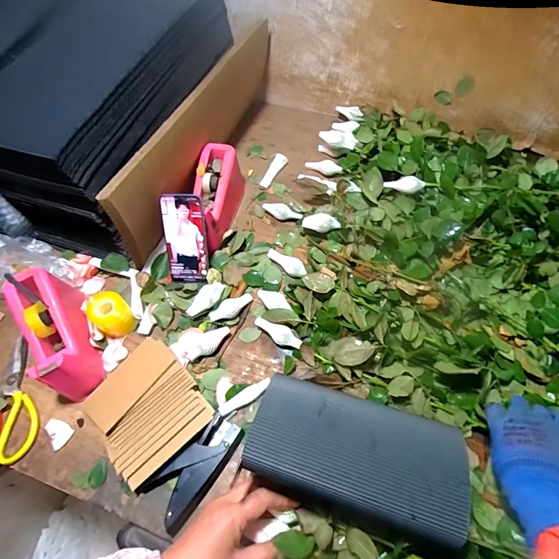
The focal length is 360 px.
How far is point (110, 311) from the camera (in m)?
0.578
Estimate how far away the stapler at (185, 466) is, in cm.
50.9
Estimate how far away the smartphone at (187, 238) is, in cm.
63.3
